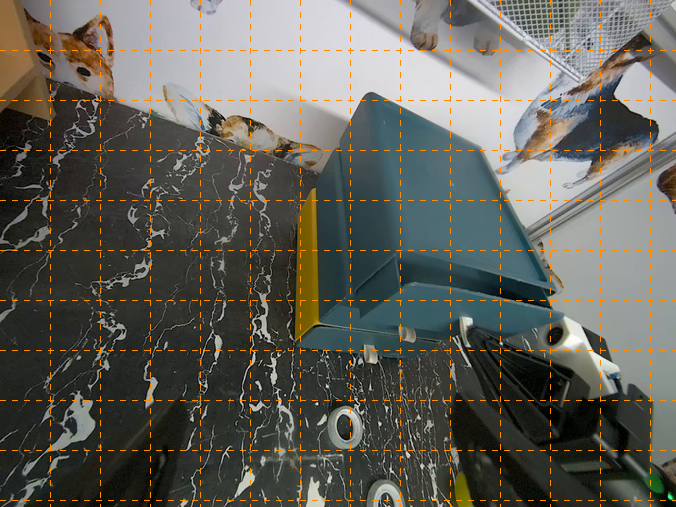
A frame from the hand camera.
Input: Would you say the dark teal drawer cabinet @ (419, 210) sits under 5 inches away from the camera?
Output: no
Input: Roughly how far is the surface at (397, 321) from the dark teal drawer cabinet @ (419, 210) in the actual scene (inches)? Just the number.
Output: 4
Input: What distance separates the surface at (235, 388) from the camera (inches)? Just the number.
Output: 12
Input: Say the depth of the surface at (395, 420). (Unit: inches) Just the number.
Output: 15
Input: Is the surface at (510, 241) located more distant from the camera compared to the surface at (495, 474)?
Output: yes
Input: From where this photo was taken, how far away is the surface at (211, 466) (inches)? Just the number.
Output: 11
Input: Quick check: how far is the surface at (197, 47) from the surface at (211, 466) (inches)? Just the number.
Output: 20
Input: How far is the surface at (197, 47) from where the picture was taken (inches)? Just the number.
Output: 16
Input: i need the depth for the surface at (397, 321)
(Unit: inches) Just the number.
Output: 11
